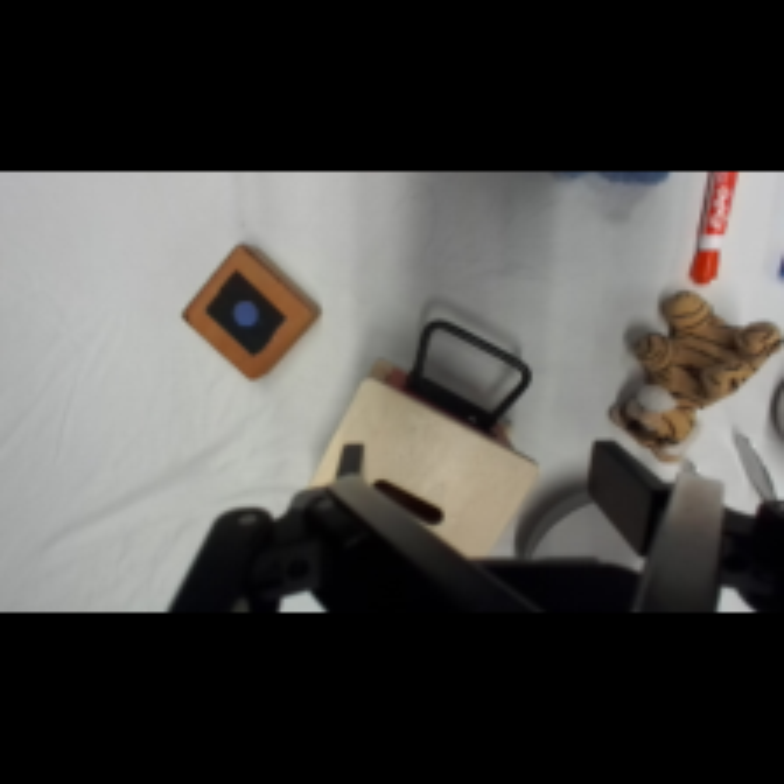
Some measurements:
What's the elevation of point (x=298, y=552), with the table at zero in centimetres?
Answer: 33.0
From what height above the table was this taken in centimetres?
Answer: 42.1
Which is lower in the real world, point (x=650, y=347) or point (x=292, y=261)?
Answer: point (x=292, y=261)
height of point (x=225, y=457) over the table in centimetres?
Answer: 0.0
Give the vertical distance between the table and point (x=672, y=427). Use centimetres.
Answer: 4.8
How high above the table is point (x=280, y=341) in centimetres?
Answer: 3.8
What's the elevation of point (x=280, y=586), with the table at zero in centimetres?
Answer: 33.2
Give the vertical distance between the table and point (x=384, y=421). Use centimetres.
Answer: 11.1
